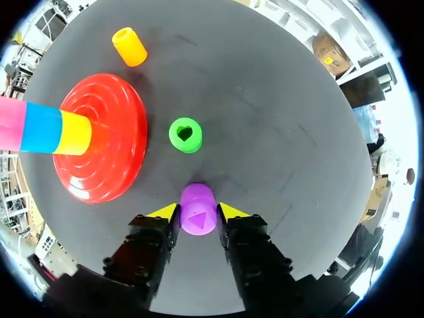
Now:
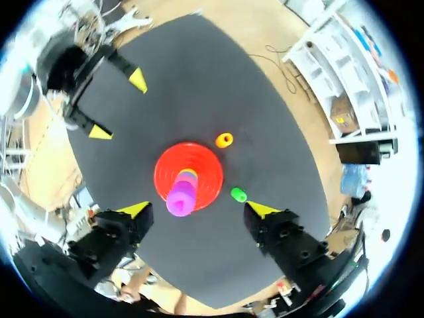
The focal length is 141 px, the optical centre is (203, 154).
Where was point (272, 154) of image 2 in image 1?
[241, 49]
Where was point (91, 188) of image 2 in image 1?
[34, 199]
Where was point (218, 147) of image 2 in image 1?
[129, 66]
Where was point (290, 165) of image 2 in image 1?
[288, 67]
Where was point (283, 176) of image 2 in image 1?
[285, 85]
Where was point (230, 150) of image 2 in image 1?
[149, 62]
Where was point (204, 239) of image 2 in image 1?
hidden
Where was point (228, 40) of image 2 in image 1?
out of view
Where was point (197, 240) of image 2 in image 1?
hidden
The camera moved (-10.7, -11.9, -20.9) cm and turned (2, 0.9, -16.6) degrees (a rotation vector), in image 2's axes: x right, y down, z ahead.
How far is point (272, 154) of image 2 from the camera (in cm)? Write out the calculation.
In image 1: (241, 49)
Lens distortion: too large to triangulate
Depth by eye ≈ 36.3 cm
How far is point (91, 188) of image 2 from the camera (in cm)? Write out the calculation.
In image 1: (34, 199)
Lens distortion: too large to triangulate
Depth by eye ≈ 33.3 cm
